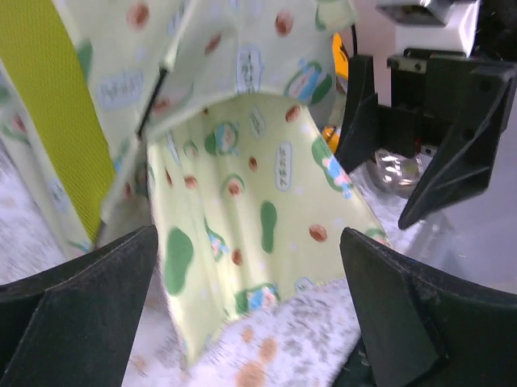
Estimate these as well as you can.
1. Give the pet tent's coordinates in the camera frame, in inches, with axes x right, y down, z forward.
(-0.3, -4.0, 10.0)
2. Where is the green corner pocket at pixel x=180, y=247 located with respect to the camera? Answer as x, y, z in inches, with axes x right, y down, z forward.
(-2.3, 1.6, 10.0)
